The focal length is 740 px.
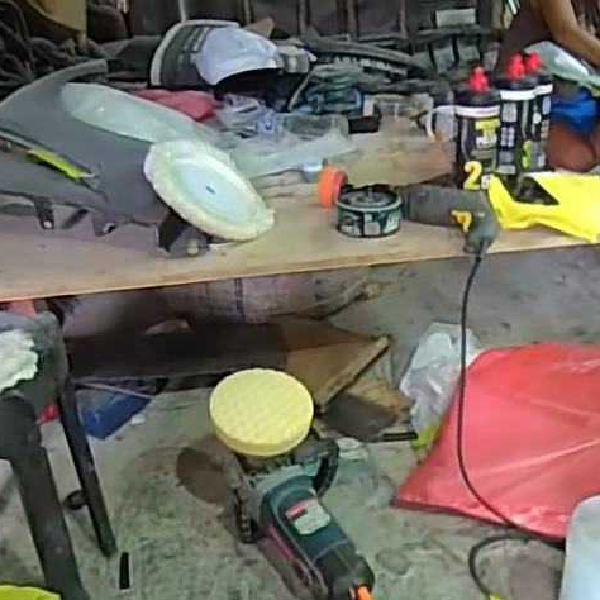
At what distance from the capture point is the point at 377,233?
4.261ft

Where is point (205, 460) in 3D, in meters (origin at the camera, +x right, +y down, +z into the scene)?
(-0.173, 0.284, 1.379)

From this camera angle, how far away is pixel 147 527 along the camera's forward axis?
1256 mm

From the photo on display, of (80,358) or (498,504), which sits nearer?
(498,504)

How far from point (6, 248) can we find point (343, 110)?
3.418 ft

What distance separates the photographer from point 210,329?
1760 mm

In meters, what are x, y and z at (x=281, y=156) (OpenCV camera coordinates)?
(-0.045, -0.345, 1.730)

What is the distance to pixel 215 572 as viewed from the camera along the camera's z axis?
1147 millimetres

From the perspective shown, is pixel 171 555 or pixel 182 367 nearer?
pixel 171 555

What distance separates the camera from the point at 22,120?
1560mm

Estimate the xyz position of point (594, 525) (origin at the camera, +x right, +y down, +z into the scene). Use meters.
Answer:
(0.363, 0.274, 0.987)

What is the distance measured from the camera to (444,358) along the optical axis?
1.522 meters

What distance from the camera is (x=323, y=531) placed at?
1.071 meters

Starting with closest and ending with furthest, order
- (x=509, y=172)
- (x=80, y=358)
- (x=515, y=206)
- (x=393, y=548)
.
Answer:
(x=393, y=548)
(x=515, y=206)
(x=509, y=172)
(x=80, y=358)

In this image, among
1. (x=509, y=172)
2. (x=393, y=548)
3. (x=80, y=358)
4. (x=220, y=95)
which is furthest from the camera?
(x=220, y=95)

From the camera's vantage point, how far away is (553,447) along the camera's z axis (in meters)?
1.178

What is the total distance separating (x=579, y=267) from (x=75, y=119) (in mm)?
1372

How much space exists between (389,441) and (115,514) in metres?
0.495

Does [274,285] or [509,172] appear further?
[274,285]

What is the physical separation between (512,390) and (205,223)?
0.606 meters

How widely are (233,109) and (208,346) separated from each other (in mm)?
787

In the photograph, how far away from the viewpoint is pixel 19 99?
164.8 cm

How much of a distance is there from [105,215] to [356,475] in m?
0.630
